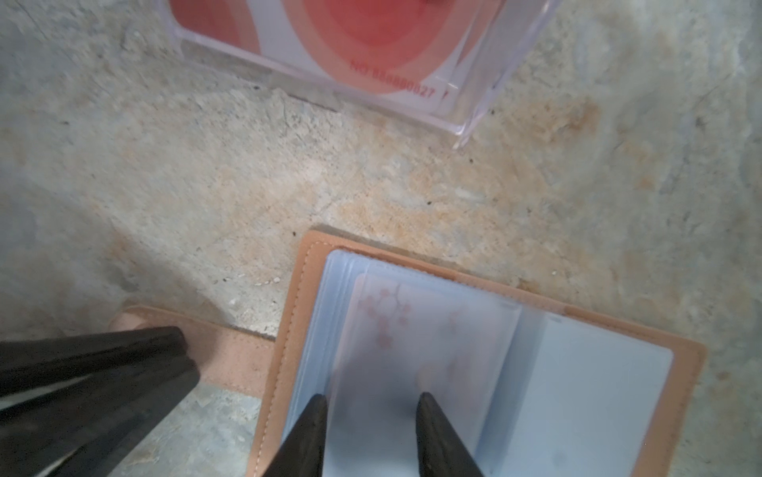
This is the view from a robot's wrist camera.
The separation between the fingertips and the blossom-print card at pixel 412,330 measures 3 cm.
